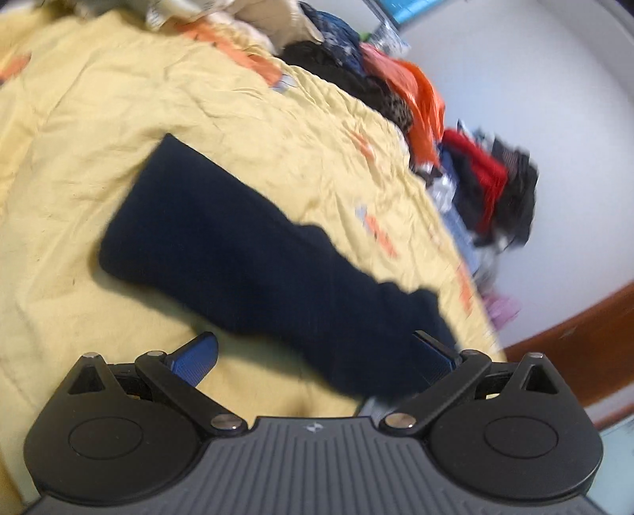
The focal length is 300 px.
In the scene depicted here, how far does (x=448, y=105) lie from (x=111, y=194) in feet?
9.24

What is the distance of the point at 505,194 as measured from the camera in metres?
1.62

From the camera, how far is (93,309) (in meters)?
0.10

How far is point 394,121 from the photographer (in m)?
0.75

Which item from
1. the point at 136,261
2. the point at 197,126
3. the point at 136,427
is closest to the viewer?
the point at 136,427

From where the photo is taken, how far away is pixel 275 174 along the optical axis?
0.24m

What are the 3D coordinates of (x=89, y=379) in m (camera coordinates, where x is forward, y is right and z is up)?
(0.071, -0.073, -0.038)

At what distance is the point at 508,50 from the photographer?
1.74 m

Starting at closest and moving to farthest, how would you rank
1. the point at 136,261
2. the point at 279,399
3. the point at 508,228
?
the point at 136,261
the point at 279,399
the point at 508,228

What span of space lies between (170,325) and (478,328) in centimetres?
66.8

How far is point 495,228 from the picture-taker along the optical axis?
169.8 centimetres

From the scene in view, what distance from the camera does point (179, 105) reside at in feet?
0.61

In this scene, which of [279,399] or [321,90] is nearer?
[279,399]

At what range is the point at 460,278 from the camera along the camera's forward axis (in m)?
0.64

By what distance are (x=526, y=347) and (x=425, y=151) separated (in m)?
2.02

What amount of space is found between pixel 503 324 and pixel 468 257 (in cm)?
141.2

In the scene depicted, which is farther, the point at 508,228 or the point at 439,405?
the point at 508,228

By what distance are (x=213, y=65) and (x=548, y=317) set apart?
2.66 meters

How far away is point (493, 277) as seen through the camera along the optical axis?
181.0 cm

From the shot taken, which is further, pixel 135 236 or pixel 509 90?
pixel 509 90

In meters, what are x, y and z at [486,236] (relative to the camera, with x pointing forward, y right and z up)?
(1.777, 1.186, 0.183)

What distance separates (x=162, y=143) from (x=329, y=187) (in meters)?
0.19

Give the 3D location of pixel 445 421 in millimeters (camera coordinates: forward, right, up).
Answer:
(55, 30, -36)
